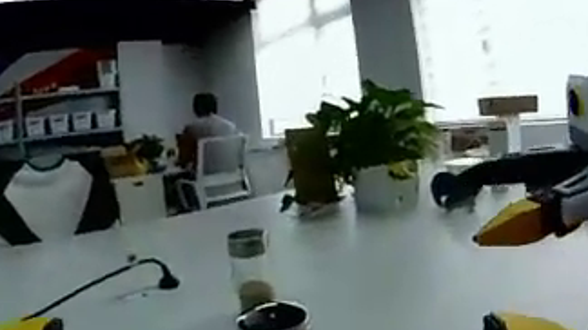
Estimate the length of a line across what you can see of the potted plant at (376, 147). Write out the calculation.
True size ≈ 30.6 cm
Edge pixels: (335, 169), (430, 121)
Apparent size = √((430 - 335)² + (169 - 121)²) = 106 px
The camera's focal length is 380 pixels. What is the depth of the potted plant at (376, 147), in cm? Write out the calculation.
Distance = focal length · true size / apparent size = 380 · 30.6 / 106 = 109.7 cm
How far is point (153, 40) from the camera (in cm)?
520.8
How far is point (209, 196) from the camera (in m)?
2.86
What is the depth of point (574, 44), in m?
1.69
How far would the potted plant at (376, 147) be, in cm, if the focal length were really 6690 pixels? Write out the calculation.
Distance = focal length · true size / apparent size = 6690 · 30.6 / 106 = 1931.3 cm
